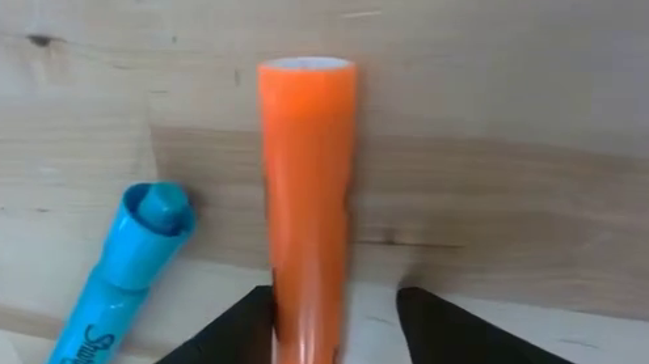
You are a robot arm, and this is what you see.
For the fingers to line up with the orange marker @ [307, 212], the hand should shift 0.009 m to the left.
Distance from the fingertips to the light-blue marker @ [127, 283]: 0.051 m.
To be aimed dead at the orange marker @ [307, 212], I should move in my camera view up.
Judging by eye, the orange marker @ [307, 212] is 0.079 m from the camera.
